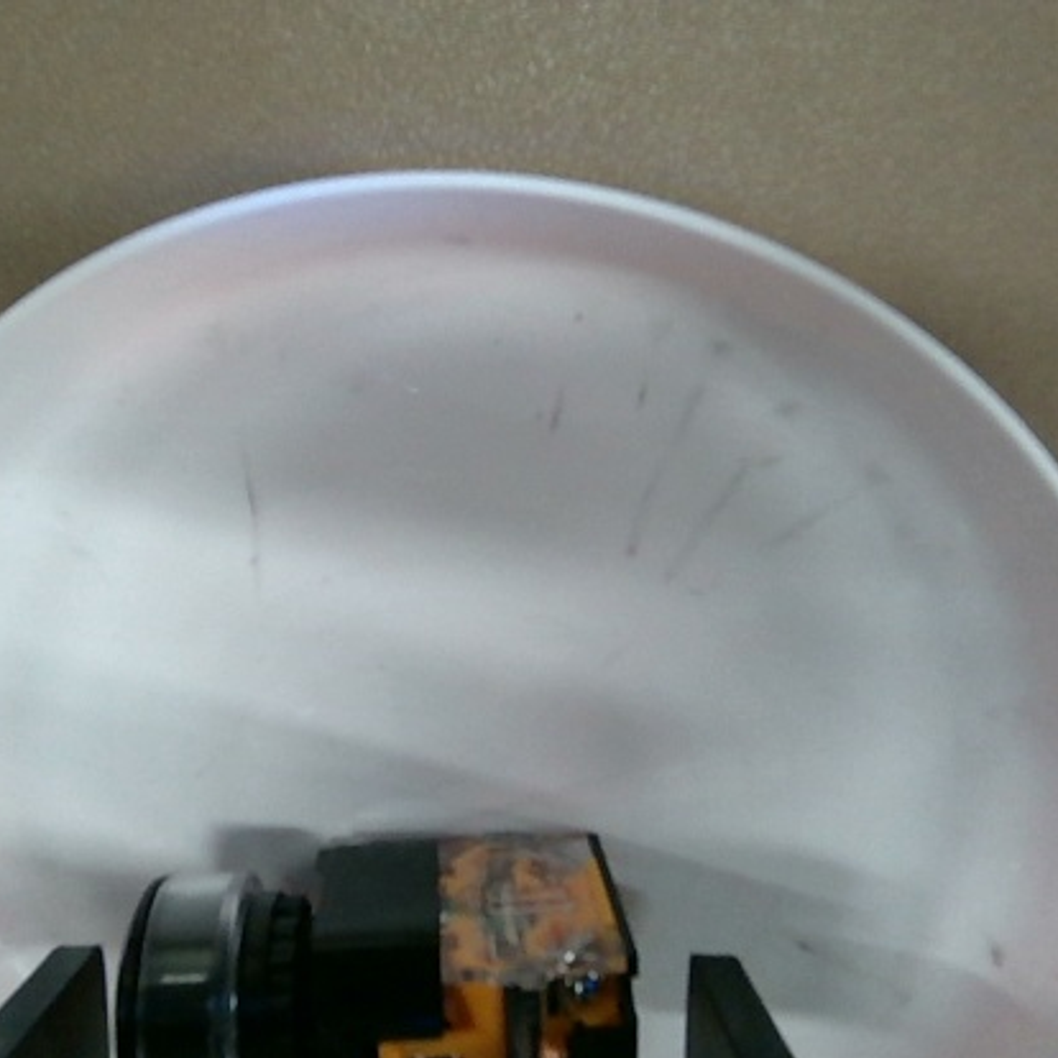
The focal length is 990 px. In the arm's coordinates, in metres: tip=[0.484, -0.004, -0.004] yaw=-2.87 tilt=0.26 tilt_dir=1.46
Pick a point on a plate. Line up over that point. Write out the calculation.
Plate: pixel (366, 504)
Spot straight below the gripper: (407, 972)
Offset right in the picture ≈ -0.003 m
Offset up in the picture ≈ 0.080 m
Picture right, in the arm's axes = (cos(yaw), sin(yaw)) = (cos(-2.87), sin(-2.87)) = (-0.963, -0.268)
Picture up, in the arm's axes = (-sin(yaw), cos(yaw)) = (0.268, -0.963)
Move = offset right · picture right + offset up · picture up = -0.003 · (-0.963, -0.268) + 0.080 · (0.268, -0.963) = (0.024, -0.076) m
New position = tip + move = (0.484, -0.004) + (0.024, -0.076) = (0.508, -0.080) m
Length of the move = √(0.024² + (-0.076)²) = 0.080 m
Lined up already (within 0.02 m)? 0.080 ≥ 0.02, so no
